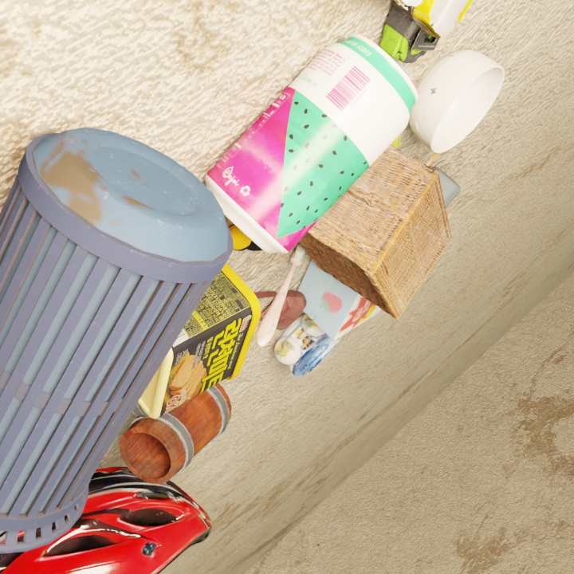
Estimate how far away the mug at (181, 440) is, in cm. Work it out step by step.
Endpoints: (120, 455), (231, 407)
Real span ≈ 12.7 cm
Span in pixels = √((231 − 120)² + (455 − 407)²) = 121 px
Focal length ≈ 730 px
Distance from the camera = focal length × real span ÷ span in pixels = 730 × 12.7 ÷ 121 = 76.6 cm
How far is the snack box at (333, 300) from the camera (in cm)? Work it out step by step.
Endpoints: (308, 266), (377, 313)
Real span ≈ 10.2 cm
Span in pixels = √((377 − 308)² + (313 − 266)²) = 83 px
Distance from the camera = focal length × real span ÷ span in pixels = 730 × 10.2 ÷ 83 = 89.7 cm
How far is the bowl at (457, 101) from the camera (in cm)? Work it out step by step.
Endpoints: (486, 55), (419, 139)
Real span ≈ 10.8 cm
Span in pixels = √((486 − 419)² + (139 − 55)²) = 107 px
Distance from the camera = focal length × real span ÷ span in pixels = 730 × 10.8 ÷ 107 = 73.7 cm
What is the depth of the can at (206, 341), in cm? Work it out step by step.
Endpoints: (231, 267), (140, 416)
Real span ≈ 16.4 cm
Span in pixels = √((231 − 140)² + (416 − 267)²) = 175 px
Distance from the camera = focal length × real span ÷ span in pixels = 730 × 16.4 ÷ 175 = 68.4 cm
